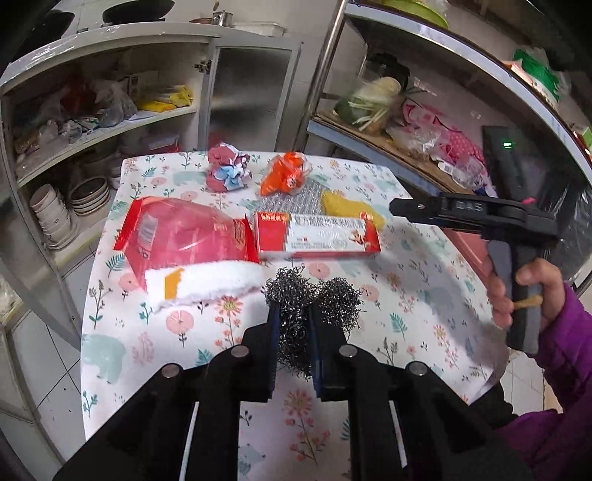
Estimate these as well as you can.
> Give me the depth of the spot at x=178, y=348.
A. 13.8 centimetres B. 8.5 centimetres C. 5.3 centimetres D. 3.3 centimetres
A.
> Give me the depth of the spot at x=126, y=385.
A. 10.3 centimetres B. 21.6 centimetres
A.
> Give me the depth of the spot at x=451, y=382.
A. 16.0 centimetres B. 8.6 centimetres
A.
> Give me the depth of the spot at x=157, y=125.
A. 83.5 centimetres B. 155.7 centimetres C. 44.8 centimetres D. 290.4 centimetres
A.
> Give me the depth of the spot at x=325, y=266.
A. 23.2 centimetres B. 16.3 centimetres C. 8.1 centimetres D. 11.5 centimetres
A.
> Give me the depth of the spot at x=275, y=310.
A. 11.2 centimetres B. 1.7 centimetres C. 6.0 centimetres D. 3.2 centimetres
A.
